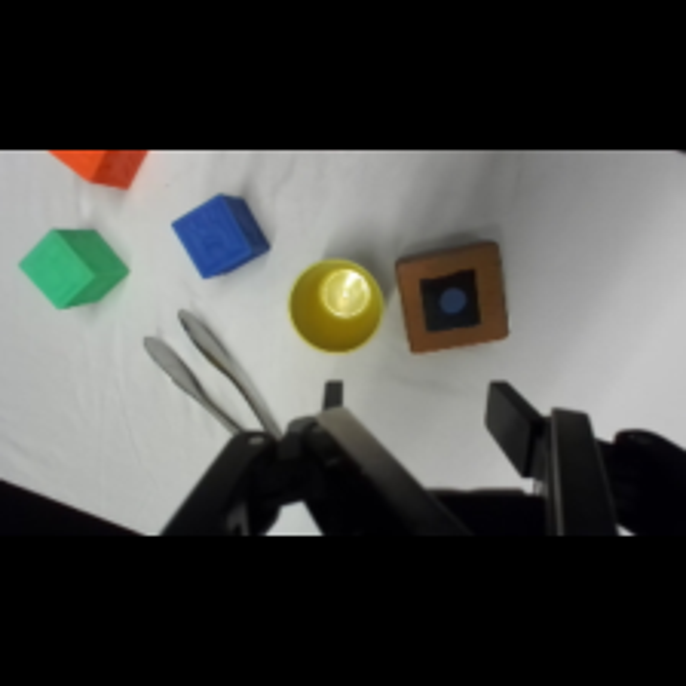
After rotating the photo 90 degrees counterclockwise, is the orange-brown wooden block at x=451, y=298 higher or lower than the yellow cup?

higher

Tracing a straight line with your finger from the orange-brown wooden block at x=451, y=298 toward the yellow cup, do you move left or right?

left

